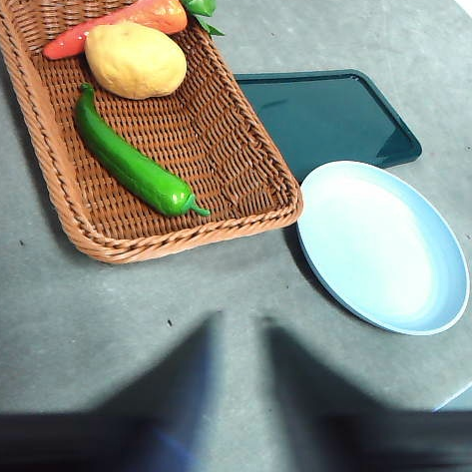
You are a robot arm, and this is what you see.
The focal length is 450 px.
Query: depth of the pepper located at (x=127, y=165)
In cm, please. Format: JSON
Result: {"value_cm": 35.9}
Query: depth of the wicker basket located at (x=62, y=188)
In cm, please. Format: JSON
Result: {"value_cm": 29.3}
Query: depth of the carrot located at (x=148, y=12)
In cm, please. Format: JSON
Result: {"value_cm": 42.4}
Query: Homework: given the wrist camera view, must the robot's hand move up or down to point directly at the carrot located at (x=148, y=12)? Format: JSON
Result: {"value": "up"}
